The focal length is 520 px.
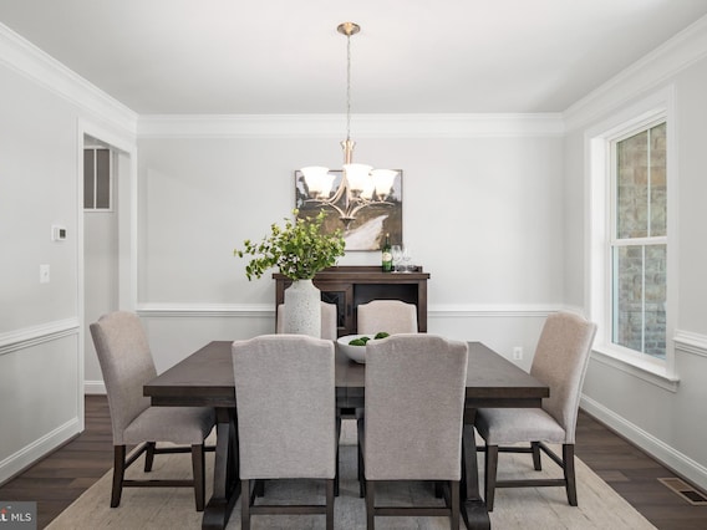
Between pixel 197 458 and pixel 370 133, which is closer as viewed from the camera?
pixel 197 458

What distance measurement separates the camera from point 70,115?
3.61 metres

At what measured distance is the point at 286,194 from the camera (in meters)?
4.65

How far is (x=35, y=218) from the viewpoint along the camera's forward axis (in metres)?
3.21

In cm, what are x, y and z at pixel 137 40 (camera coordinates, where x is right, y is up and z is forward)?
(-126, 131, 302)

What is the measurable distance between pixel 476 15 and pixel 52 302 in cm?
312

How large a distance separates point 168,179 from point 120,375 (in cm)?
259

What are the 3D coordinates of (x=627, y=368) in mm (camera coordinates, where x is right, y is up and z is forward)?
(1895, -718, 3601)

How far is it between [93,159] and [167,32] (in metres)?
2.18

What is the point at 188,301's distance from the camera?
15.3 ft

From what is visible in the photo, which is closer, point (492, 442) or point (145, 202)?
point (492, 442)

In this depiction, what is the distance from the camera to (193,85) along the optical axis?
382cm

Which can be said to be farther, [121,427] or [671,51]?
[671,51]

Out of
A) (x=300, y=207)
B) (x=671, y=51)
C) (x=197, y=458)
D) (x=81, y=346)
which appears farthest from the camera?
(x=300, y=207)

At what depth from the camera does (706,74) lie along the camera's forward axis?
9.35 feet

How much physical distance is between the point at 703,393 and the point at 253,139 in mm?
3817

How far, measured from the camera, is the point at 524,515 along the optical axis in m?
2.52

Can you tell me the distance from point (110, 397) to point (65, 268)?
1472 millimetres

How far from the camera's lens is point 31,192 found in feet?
10.4

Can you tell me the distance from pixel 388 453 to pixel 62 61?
317 cm

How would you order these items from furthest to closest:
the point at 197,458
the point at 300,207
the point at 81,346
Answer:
the point at 300,207, the point at 81,346, the point at 197,458

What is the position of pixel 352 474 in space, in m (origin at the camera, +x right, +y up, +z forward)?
(0.00, -1.21, 2.98)

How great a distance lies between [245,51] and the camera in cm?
319
